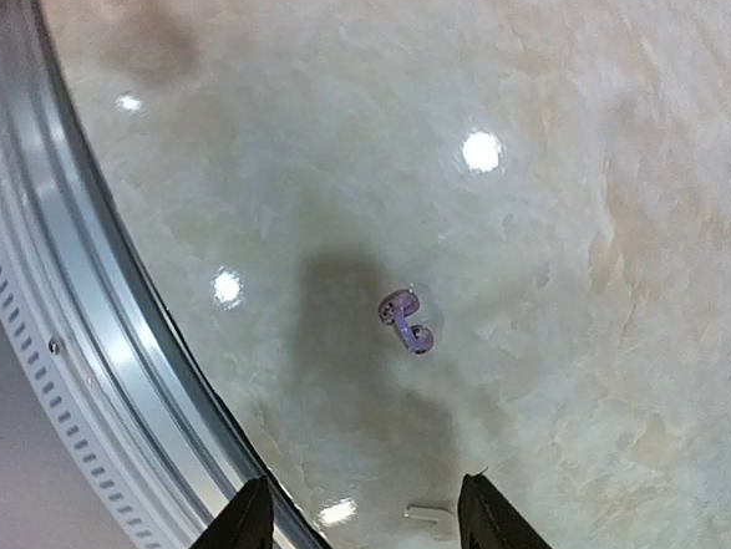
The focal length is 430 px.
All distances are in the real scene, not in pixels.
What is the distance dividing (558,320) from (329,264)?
109 mm

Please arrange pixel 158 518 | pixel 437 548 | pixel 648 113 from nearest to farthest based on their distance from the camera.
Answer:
1. pixel 648 113
2. pixel 437 548
3. pixel 158 518

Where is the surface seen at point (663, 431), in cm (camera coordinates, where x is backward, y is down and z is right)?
(-18.2, 8.5, 16.3)

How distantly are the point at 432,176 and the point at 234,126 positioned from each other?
0.315 feet

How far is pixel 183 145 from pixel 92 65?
9.0 centimetres

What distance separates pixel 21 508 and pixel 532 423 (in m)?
0.421

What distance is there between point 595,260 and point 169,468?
26.0cm

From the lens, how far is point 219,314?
7.93 inches

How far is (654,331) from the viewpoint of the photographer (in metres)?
0.177

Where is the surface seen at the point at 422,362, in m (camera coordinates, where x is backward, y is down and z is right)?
(-0.193, 0.041, 0.027)

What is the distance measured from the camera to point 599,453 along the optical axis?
7.40 inches

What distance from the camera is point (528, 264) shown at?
0.181 metres

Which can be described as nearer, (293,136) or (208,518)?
(293,136)

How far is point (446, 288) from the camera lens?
18.7 cm

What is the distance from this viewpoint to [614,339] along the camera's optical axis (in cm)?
18.0

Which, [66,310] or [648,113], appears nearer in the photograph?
[648,113]

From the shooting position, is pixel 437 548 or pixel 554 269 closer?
pixel 554 269

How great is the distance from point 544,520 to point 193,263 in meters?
0.235

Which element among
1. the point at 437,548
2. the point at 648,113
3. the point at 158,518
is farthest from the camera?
the point at 158,518

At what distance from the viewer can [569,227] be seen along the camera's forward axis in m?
0.177

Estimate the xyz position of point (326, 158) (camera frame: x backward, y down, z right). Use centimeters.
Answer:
(-18.6, -5.2, -1.7)

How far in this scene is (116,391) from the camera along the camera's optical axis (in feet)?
0.711

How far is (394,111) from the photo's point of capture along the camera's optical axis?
17.9 cm
